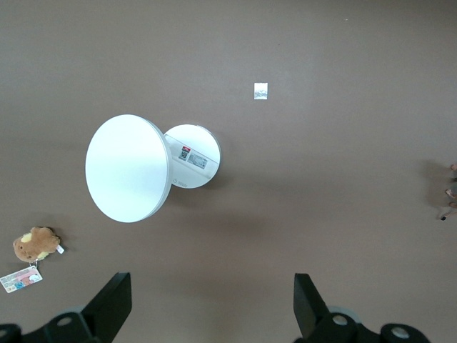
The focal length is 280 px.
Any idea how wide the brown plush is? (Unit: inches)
Probably around 2.2 in.

